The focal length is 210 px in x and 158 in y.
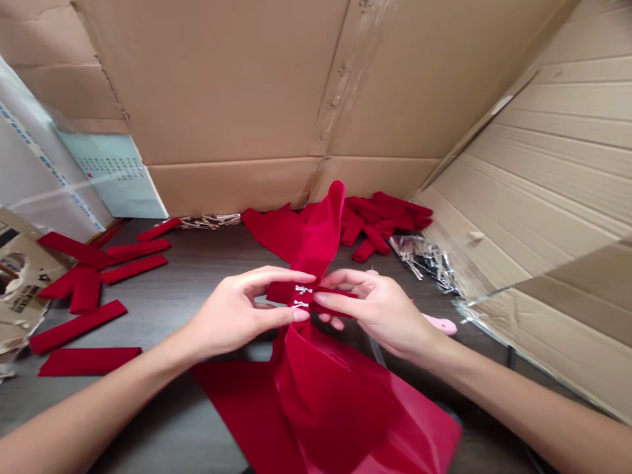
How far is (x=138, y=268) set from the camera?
0.286 meters

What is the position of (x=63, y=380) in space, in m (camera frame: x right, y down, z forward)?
(-0.251, 0.198, 0.147)

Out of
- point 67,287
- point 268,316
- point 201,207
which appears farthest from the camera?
point 201,207

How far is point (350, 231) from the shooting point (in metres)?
0.501

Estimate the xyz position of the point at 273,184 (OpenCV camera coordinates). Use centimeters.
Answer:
(-9.3, -15.3, 46.5)

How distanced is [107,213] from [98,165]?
0.508 feet

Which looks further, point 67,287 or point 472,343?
point 472,343

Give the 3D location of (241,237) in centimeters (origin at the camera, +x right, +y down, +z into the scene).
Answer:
(-15.4, 0.1, 42.7)

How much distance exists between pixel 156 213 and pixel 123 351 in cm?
37.3

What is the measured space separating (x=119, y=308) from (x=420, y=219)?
59.8cm

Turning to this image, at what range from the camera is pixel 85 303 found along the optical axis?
7.94 inches

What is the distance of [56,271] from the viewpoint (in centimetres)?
22.2

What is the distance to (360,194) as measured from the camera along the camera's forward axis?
58.0 centimetres

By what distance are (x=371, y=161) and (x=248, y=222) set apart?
1.040 feet

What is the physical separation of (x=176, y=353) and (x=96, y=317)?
18.3cm

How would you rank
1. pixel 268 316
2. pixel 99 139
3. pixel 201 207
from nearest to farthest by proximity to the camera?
1. pixel 268 316
2. pixel 99 139
3. pixel 201 207

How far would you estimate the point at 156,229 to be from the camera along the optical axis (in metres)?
0.379

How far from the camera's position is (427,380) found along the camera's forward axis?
277 mm

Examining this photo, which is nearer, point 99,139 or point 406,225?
point 99,139

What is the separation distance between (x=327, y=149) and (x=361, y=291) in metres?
0.373

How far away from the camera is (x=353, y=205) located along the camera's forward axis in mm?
555

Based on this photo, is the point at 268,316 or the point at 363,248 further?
the point at 363,248

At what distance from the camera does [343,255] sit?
0.448 metres
